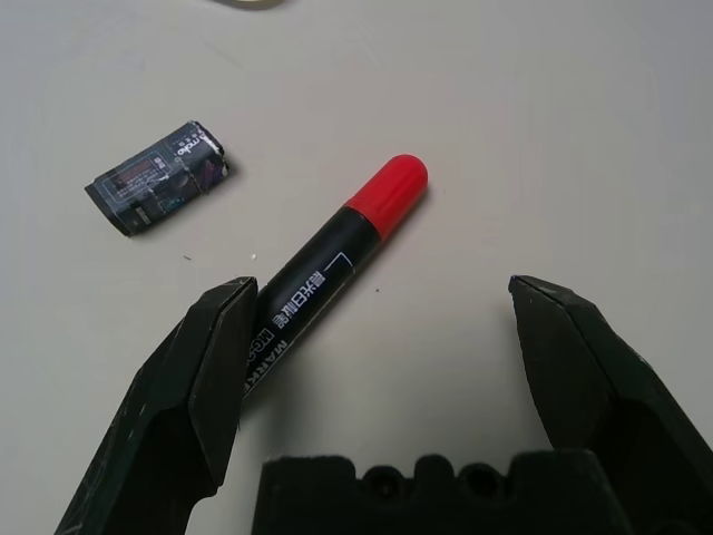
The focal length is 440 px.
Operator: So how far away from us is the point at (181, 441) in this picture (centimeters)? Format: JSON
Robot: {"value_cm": 7.9}
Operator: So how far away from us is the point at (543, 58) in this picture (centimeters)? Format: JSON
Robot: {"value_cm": 18.5}
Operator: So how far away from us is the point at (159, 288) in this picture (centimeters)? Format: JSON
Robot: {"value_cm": 14.1}
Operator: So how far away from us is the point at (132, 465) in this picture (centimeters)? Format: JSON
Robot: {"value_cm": 6.6}
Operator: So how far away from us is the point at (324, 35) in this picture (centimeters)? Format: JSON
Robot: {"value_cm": 17.8}
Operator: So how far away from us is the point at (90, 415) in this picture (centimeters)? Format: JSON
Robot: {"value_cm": 12.7}
